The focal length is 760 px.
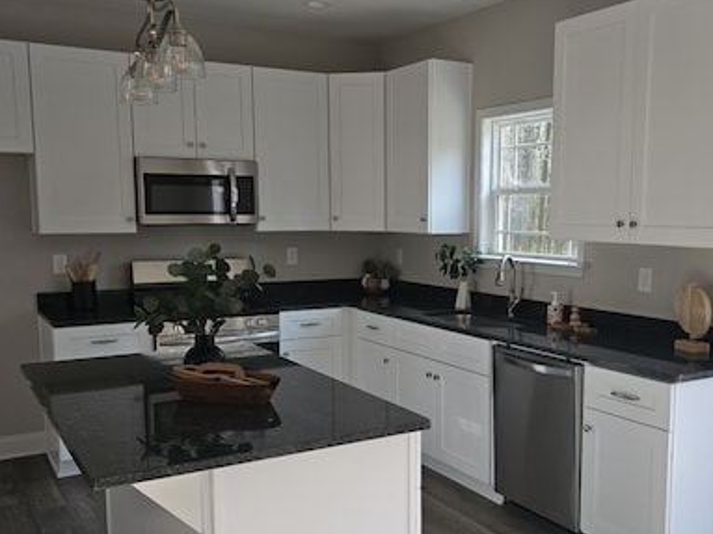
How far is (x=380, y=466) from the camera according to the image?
85.9 inches

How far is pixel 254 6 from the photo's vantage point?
4.68 metres

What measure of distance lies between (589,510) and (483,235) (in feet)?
6.45

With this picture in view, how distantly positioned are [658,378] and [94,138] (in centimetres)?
333

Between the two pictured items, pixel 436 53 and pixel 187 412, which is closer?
pixel 187 412

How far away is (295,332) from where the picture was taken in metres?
4.81

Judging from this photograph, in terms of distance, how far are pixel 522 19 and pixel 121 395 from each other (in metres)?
3.05

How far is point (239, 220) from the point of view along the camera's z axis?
4.89 meters

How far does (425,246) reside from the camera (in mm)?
5185

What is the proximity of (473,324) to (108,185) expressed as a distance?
225cm

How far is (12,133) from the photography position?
4.30 m

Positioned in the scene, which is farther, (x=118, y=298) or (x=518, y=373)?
(x=118, y=298)

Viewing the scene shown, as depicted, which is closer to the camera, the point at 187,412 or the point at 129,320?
the point at 187,412

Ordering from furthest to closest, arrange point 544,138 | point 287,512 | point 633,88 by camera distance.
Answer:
1. point 544,138
2. point 633,88
3. point 287,512

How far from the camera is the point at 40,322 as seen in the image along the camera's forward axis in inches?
183

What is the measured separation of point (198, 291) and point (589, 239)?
1850 millimetres

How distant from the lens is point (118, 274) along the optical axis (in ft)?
16.1

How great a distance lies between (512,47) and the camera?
4340mm

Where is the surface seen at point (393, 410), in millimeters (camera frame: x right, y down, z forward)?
(114, 435, 2288)

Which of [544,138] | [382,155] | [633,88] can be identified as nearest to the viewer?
[633,88]

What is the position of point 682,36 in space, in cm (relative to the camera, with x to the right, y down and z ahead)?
(128, -91, 294)

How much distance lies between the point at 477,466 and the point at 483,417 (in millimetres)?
285

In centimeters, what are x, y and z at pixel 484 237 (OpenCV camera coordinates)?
(79, -18, 464)
